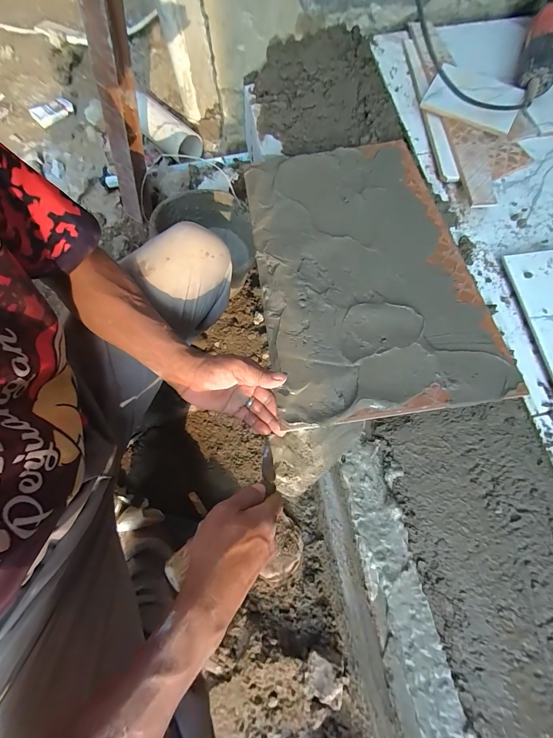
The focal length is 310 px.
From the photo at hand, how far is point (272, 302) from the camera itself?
0.432 metres

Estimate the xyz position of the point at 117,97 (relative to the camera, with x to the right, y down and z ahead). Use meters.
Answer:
(-0.307, -0.524, 0.573)

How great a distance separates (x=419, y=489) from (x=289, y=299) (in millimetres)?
317

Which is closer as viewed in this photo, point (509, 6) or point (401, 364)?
point (401, 364)

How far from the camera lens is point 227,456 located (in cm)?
67.3

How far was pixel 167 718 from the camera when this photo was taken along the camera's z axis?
20.6cm

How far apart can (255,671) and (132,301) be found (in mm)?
641

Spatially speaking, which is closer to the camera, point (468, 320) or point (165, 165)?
point (468, 320)

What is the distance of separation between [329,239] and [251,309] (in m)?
0.312

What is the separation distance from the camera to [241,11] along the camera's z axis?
1.847 ft

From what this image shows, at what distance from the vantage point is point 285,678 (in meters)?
0.552

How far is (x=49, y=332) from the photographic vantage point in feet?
0.986

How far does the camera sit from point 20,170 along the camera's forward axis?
254mm

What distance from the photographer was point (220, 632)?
23.8 centimetres

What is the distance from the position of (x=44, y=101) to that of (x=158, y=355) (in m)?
1.167

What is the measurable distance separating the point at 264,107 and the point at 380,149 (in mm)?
264

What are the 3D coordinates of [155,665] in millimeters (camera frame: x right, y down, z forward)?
(-80, 194, 208)

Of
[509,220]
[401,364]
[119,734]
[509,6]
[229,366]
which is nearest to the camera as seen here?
[119,734]

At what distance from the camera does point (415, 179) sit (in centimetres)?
50.9

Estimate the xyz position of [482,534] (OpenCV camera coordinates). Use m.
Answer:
(0.272, 0.216, 0.415)

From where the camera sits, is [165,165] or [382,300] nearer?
[382,300]

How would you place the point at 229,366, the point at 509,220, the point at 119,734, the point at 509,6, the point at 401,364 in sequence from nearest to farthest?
the point at 119,734 → the point at 229,366 → the point at 401,364 → the point at 509,220 → the point at 509,6

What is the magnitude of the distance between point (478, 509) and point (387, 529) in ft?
0.416
